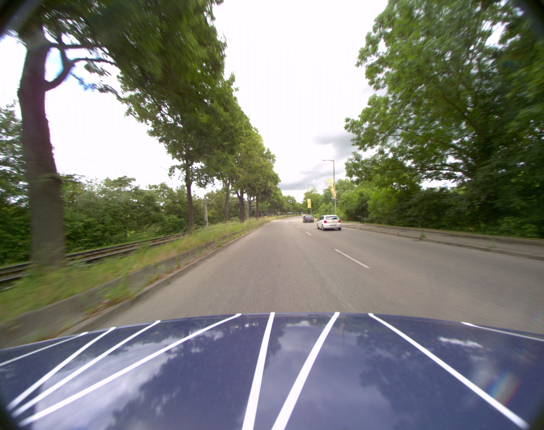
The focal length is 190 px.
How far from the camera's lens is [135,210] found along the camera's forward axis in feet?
76.8

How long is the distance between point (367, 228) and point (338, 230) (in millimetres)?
2426

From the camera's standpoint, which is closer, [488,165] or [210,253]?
[210,253]

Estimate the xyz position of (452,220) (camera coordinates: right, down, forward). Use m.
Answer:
(11.71, 0.20, 12.47)

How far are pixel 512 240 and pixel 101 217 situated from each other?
29272 mm

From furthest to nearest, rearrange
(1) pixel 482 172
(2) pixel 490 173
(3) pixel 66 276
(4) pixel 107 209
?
(4) pixel 107 209
(1) pixel 482 172
(2) pixel 490 173
(3) pixel 66 276

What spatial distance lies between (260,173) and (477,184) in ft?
59.4

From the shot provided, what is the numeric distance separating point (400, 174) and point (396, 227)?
4376mm

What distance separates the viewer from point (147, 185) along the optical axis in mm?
32867

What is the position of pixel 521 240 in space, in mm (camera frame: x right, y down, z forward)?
(10327, 978, 7937)

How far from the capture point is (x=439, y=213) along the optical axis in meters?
13.2

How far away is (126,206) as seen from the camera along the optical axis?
22155 mm

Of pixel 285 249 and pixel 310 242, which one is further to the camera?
pixel 310 242

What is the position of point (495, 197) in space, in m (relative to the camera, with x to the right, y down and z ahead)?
(12.81, -1.10, 10.99)

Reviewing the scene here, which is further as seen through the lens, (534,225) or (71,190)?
(534,225)

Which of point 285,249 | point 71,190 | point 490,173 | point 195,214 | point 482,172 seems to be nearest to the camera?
point 71,190

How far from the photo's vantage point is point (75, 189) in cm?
506

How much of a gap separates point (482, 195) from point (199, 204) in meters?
41.7

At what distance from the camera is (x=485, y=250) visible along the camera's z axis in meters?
6.88

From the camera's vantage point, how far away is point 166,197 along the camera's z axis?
117 feet

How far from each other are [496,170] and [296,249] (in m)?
10.9

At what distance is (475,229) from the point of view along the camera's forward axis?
11585 mm

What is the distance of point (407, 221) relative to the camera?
650 inches
